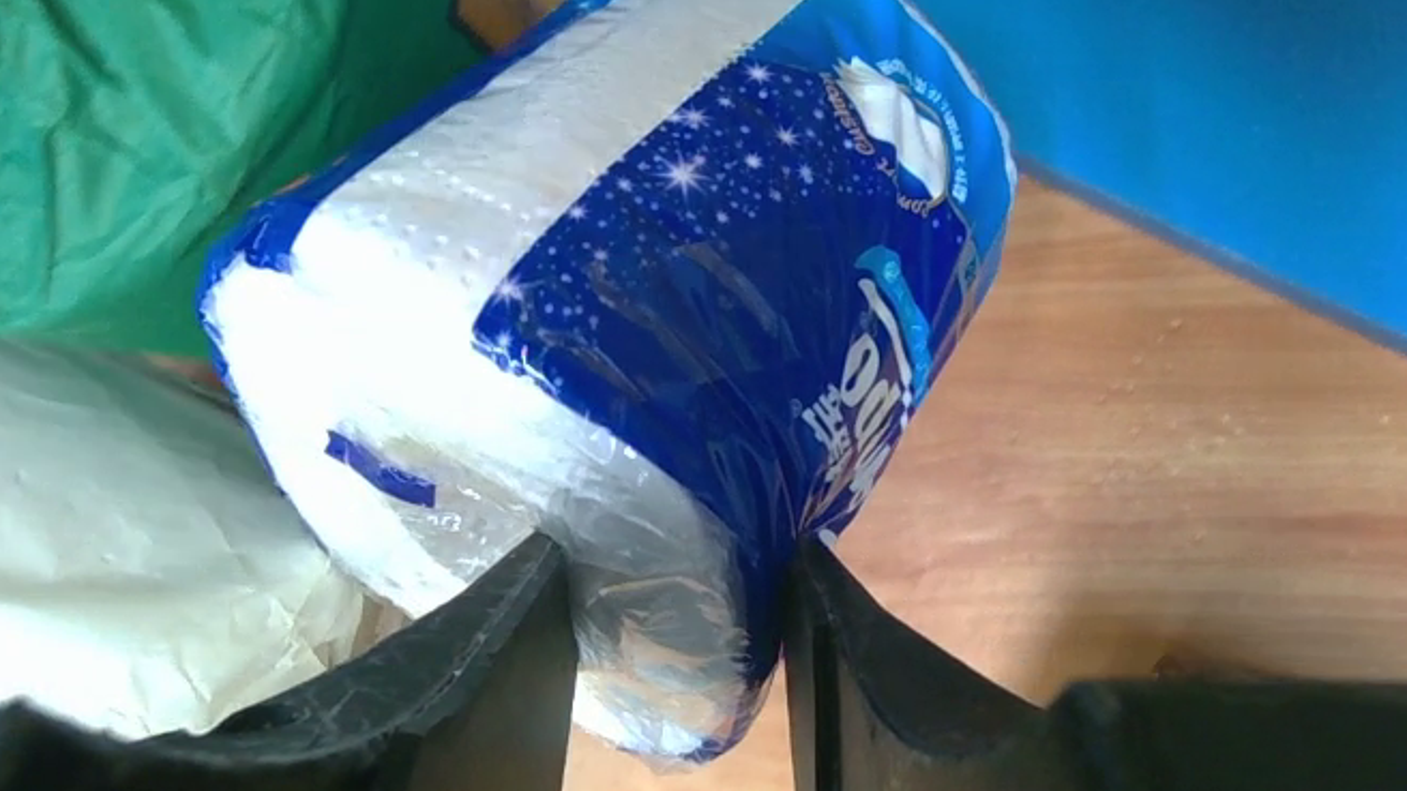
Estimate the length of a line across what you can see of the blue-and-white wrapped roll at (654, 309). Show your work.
Physical span ≈ 8.7 cm
Edges: (356, 146), (898, 444)
Span in the image = √((898 − 356)² + (444 − 146)²) = 619 px
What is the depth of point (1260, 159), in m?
0.224
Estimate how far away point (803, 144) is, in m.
0.132
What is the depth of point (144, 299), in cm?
14.6
